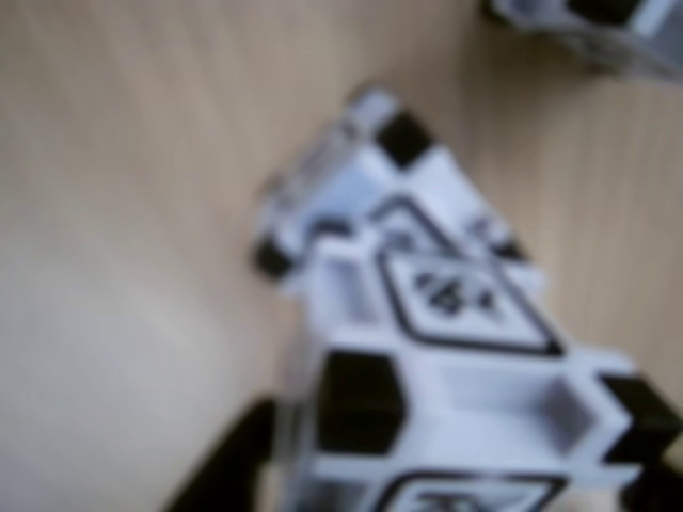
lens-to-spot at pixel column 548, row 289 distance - 13.8 cm
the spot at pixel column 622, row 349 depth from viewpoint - 15.1 cm
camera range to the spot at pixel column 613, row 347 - 15.1 cm
